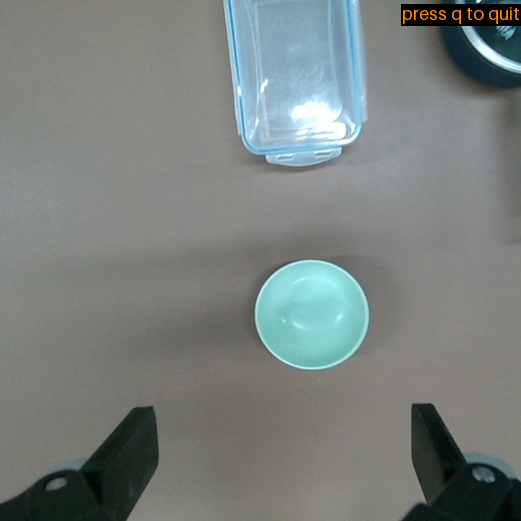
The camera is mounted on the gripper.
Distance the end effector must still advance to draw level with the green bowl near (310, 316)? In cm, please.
38.8 cm.

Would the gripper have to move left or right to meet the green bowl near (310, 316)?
Right.

